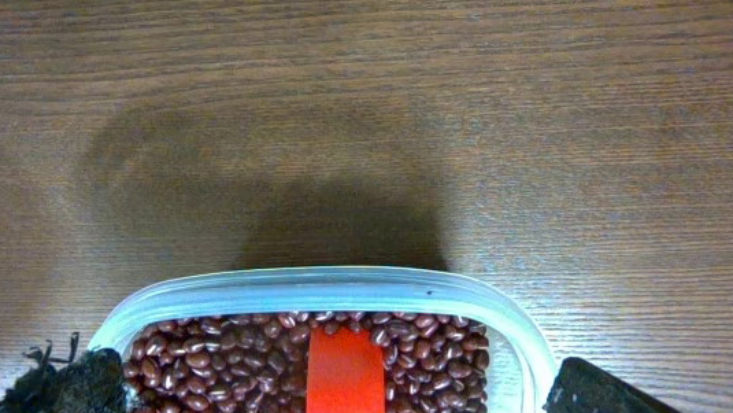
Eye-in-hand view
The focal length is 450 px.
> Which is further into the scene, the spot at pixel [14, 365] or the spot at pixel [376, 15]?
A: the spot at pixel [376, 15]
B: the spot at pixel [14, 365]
B
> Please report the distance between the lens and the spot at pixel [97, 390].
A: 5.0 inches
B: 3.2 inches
B
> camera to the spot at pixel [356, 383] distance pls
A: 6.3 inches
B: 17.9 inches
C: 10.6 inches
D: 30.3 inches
A
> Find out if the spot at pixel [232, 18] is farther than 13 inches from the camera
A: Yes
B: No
B
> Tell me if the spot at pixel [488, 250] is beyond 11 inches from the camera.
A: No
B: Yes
A
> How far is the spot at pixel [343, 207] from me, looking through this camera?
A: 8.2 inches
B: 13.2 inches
A
